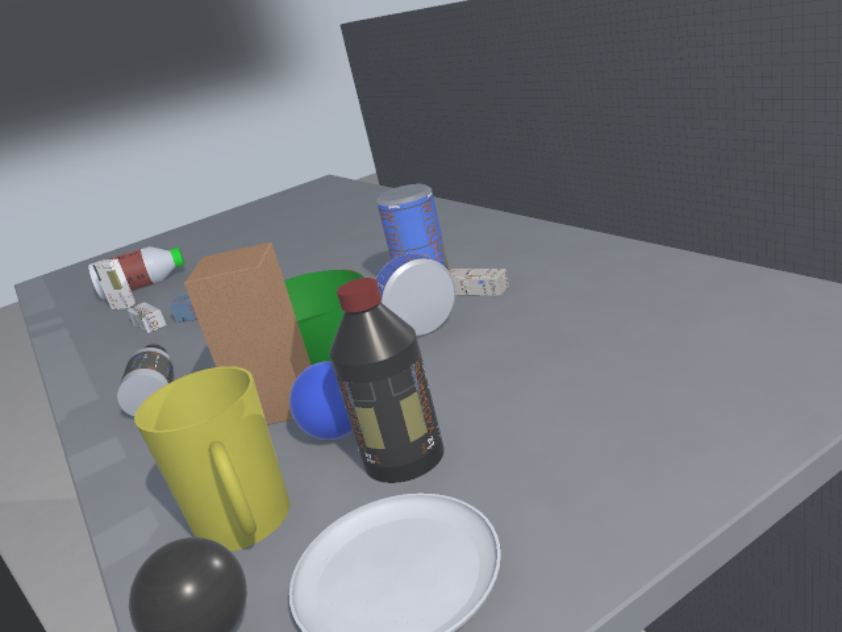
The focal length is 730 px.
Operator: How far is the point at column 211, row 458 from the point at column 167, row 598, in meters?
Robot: about 0.10m
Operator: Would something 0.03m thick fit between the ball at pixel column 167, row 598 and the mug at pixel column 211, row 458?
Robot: no
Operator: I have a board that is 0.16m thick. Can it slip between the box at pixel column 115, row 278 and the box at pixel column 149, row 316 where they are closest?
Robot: no
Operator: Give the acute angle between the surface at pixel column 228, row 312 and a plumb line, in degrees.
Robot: about 0°
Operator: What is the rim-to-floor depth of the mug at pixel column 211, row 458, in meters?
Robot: about 0.11m
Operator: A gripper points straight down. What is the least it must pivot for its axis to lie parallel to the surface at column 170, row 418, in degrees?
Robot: about 3°
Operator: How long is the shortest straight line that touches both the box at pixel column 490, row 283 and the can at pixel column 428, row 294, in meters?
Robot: about 0.05m
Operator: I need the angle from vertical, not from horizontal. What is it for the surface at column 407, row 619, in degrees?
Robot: about 90°
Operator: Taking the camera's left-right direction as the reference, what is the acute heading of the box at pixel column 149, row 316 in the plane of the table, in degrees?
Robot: about 50°
